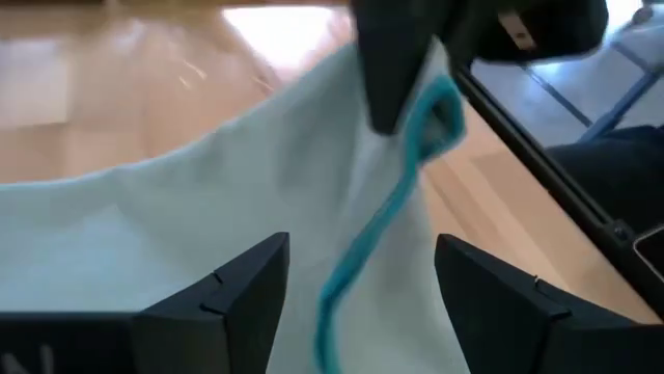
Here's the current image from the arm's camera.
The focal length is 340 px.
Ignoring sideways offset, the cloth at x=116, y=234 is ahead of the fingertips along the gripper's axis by 2.8 inches.
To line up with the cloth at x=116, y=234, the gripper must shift left.
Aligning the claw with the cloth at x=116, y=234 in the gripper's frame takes 5.3 inches to the left and 1.3 inches down.
